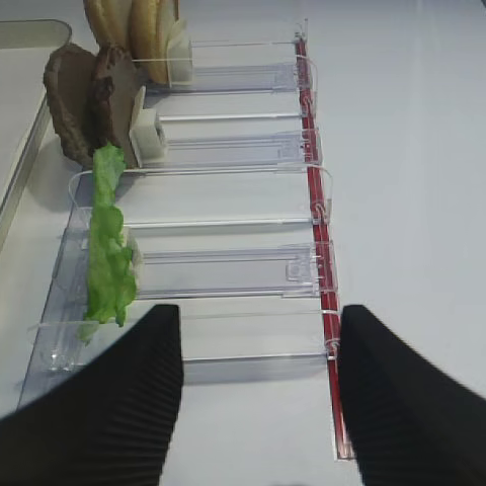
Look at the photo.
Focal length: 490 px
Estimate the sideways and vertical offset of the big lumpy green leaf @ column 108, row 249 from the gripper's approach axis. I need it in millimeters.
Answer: Shift 74 mm to the left and 30 mm down.
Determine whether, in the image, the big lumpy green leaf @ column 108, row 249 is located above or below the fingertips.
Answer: In the image, the big lumpy green leaf @ column 108, row 249 is above the fingertips.
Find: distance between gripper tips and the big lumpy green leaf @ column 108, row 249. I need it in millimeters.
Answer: My estimate: 140 mm.
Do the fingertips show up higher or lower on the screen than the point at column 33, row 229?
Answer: In the picture, the fingertips appear lower than the point at column 33, row 229.
